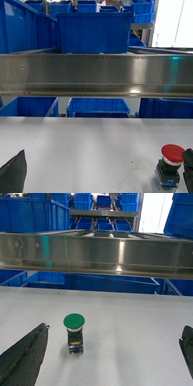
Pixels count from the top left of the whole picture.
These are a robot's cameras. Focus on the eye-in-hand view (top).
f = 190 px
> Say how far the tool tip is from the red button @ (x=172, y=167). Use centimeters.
about 23.4 centimeters
